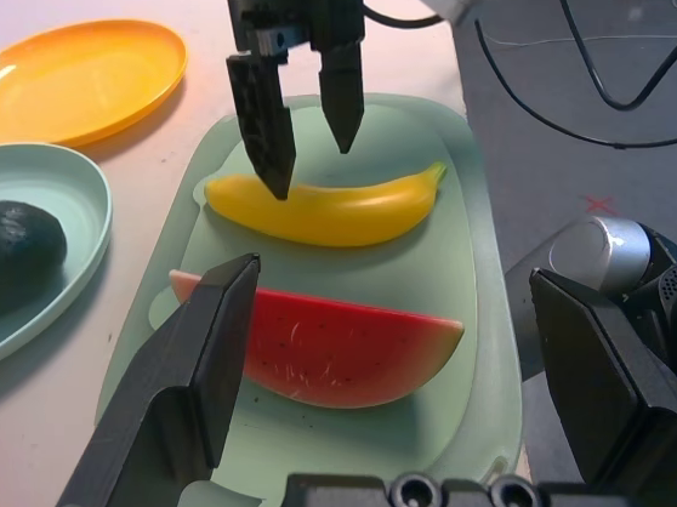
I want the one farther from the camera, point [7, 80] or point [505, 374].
Point [7, 80]
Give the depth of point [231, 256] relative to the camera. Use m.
0.288 meters
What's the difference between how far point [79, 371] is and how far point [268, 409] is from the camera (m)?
0.033 meters
